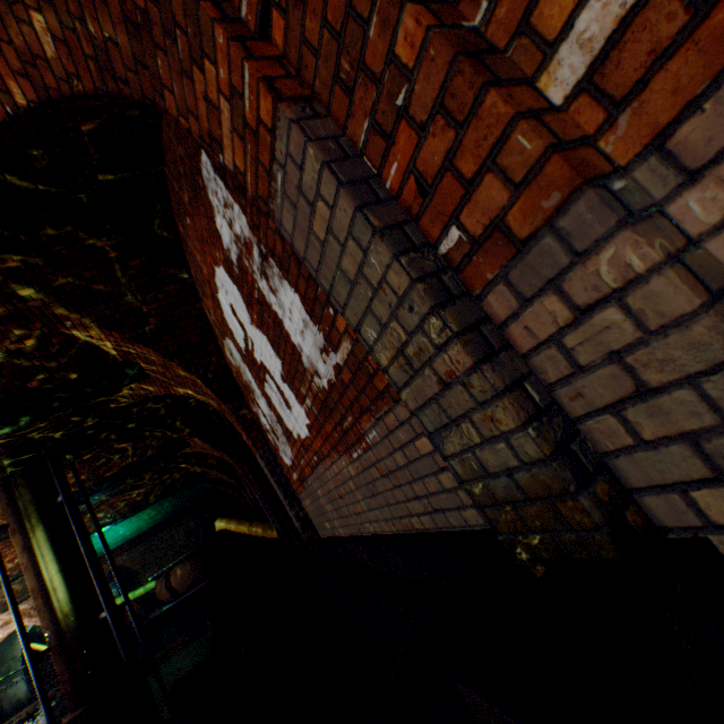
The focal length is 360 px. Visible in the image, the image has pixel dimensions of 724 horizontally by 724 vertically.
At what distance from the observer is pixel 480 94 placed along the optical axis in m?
0.72

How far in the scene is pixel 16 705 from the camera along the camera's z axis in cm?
1936

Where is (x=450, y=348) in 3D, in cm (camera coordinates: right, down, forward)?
(24, -3, 97)

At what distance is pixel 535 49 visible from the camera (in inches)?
29.5

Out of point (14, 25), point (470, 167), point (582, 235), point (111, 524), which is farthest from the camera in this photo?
point (111, 524)

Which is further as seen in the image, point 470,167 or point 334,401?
point 334,401

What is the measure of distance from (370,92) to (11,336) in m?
5.32

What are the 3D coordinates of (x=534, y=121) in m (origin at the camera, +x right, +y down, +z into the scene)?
(0.33, -0.46, 0.69)

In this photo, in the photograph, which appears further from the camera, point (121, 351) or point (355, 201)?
point (121, 351)

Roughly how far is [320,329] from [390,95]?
1.35m

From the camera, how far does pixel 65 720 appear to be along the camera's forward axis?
5465 mm

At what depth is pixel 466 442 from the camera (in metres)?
1.09

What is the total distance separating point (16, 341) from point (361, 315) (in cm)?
514

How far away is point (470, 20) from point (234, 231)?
2203 mm

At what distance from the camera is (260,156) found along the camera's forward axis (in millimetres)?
1350

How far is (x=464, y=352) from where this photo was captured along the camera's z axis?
93 cm

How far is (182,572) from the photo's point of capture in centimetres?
1177

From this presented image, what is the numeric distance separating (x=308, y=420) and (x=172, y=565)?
12003 mm

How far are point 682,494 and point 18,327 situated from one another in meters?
5.86

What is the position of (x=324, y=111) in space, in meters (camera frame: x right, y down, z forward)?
(-0.12, -0.81, 1.18)

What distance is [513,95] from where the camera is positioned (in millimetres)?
716

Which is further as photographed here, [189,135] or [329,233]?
[189,135]

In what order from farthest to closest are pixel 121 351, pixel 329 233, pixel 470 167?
pixel 121 351
pixel 329 233
pixel 470 167
